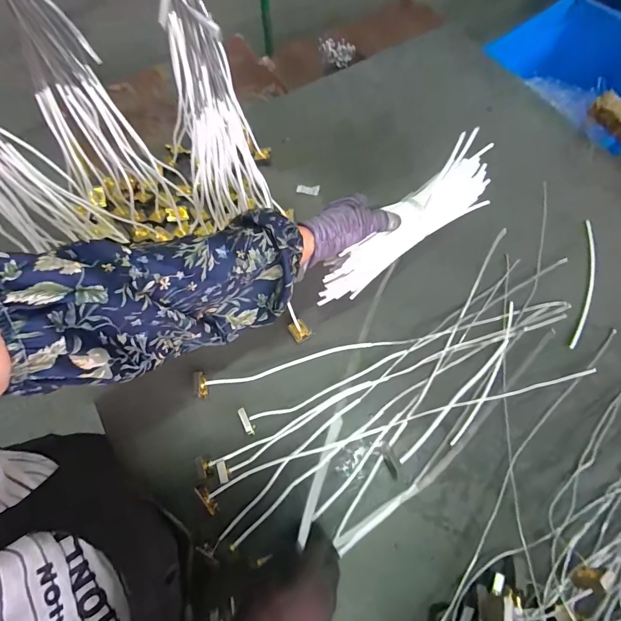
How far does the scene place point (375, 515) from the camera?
44.9 centimetres

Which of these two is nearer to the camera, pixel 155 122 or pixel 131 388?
pixel 131 388

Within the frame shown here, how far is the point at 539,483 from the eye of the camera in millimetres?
476

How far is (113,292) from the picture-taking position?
264mm

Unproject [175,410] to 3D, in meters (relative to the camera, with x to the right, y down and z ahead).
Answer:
(-0.194, 0.144, 0.527)

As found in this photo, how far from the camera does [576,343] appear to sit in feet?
1.787

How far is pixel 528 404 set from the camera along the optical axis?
20.34 inches

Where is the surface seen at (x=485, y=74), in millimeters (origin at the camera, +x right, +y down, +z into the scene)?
(357, -482, 746)

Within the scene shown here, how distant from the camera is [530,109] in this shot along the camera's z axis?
0.720 meters

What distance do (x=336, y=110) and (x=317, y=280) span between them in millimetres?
416

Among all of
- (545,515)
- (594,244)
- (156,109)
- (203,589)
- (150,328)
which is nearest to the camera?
(150,328)

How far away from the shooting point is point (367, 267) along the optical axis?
18.70 inches

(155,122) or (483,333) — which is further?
(155,122)

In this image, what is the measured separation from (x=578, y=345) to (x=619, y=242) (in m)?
0.207

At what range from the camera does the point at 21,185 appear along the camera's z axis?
41.8cm

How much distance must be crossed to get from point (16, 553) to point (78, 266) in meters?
0.166

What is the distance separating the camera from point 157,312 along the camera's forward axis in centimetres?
30.2

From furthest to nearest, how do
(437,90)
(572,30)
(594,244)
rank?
(572,30)
(437,90)
(594,244)

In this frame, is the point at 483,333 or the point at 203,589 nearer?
the point at 203,589

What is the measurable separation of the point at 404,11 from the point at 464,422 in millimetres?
2153

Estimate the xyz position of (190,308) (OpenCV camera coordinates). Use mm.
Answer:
(-116, -2, 353)

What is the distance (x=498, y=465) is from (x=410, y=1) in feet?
7.198

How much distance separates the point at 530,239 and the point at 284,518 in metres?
0.568
